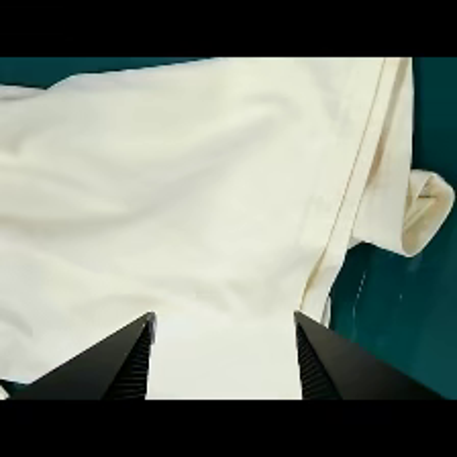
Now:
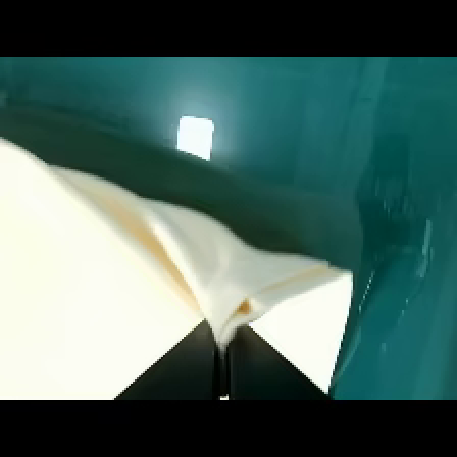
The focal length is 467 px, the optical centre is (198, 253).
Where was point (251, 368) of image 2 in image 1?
on the gripper
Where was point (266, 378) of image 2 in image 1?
on the gripper
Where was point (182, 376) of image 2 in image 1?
on the gripper
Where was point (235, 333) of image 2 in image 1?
on the gripper
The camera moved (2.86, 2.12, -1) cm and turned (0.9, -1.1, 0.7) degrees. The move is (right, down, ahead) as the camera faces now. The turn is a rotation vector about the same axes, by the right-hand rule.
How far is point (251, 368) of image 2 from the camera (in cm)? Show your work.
Match in image 1: it moves with the camera, so can't triangulate
Depth ≈ 11.9 cm
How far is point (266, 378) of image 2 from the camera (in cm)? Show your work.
Match in image 1: it moves with the camera, so can't triangulate
Depth ≈ 11.2 cm
